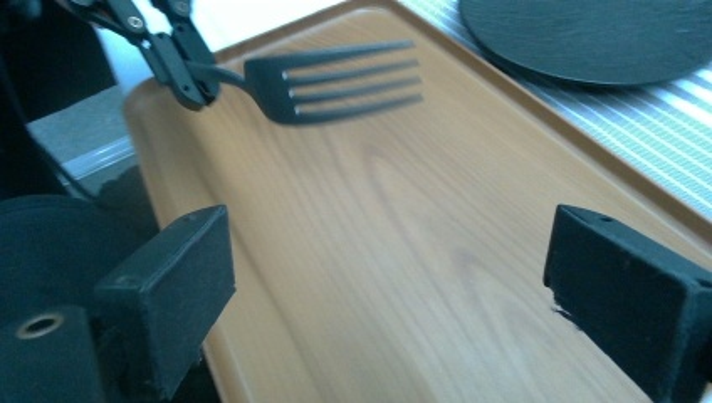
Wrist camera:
**Question:** What is the depth value of the spot at pixel (435, 76)? Reply in plain English.
**Answer:** About 29.9 cm from the camera.

**Question:** distance from camera to the spot at pixel (659, 368)? Reply in plain English.
**Answer:** The camera is 6.4 cm from the spot at pixel (659, 368).

**Question:** How far does the camera sit from the spot at pixel (643, 382)? Reply in plain English.
**Answer:** Somewhere near 6.7 cm.

**Question:** How far away does the spot at pixel (643, 173) sit from the point where this was shot? Reply in plain English.
**Answer:** It's 22.1 cm away.

**Question:** checking depth order, the spot at pixel (492, 57) or the spot at pixel (318, 141) nearer the camera? Reply in plain English.
**Answer:** The spot at pixel (318, 141), by the look of it.

**Question:** Straight-line distance, the spot at pixel (492, 57) to the spot at pixel (435, 76)? Reply in plain English.
**Answer:** The distance is about 5.5 cm.

